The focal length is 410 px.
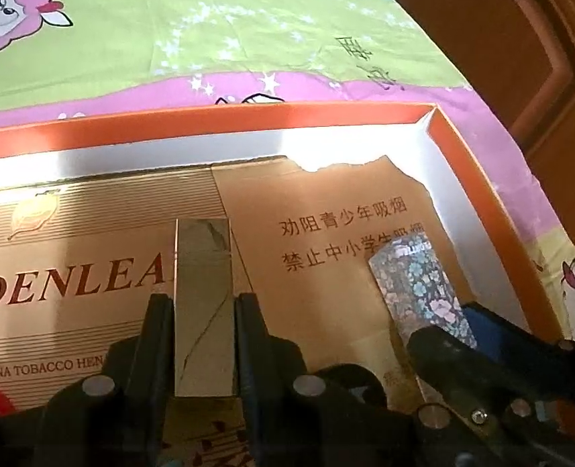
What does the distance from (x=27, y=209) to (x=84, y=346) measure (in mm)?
58

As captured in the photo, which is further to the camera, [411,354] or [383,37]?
[383,37]

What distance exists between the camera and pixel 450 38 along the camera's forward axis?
618 millimetres

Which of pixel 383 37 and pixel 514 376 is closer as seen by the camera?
pixel 514 376

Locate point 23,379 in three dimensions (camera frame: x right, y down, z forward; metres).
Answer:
(-0.077, 0.047, 0.100)

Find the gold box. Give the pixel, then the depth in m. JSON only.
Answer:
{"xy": [204, 302], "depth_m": 0.117}

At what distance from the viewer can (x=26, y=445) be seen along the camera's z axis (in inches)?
2.36

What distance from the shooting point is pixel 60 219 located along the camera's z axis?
0.132m

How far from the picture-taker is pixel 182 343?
108mm

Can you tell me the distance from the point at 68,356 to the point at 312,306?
8.5 cm

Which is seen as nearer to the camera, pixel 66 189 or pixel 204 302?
pixel 204 302

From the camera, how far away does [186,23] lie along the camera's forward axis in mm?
220

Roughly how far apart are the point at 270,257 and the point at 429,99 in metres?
0.178

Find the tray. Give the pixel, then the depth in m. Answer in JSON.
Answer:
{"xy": [103, 134], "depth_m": 0.130}

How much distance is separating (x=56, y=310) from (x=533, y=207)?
0.895ft

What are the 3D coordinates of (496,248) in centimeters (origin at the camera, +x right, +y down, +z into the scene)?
(9.7, 0.8, 17.2)

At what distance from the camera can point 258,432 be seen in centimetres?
7.4

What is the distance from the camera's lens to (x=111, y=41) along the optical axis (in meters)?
0.194

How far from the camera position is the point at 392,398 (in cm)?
13.9
